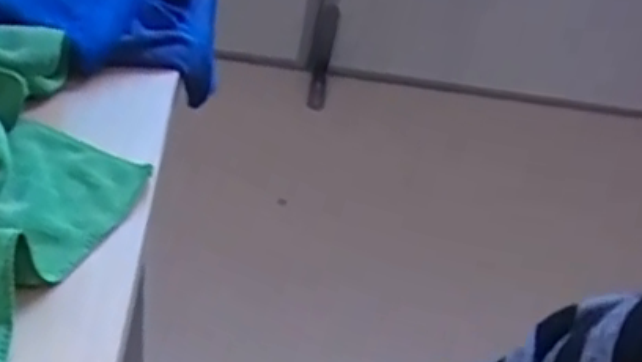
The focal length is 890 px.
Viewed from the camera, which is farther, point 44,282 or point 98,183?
point 98,183

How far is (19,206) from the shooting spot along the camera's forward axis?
566 mm

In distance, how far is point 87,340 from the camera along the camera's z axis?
49.4 cm

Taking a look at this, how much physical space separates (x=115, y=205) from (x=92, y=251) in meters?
0.046

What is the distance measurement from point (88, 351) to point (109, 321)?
0.082ft

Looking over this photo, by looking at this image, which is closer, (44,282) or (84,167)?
(44,282)

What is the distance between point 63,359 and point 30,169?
0.540ft

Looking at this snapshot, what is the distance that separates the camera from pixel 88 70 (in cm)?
70.5

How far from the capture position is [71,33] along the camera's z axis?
27.08 inches

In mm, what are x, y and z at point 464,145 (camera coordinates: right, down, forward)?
(168, -41, 1064)

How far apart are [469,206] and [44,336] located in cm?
76.7

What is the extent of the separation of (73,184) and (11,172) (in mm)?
42

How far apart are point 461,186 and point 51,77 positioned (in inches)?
25.46

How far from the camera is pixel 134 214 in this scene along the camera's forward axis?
590mm

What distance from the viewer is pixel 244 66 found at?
242.4 cm

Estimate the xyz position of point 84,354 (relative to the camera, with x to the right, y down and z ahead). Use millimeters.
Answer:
(-133, 98, 486)

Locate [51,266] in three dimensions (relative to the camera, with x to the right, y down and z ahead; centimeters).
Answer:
(-16.5, 5.2, 53.0)

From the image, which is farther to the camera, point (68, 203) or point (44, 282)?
point (68, 203)

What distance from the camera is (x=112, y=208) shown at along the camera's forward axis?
585 mm

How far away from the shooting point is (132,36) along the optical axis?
72.3 centimetres

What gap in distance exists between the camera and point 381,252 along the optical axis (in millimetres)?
1204
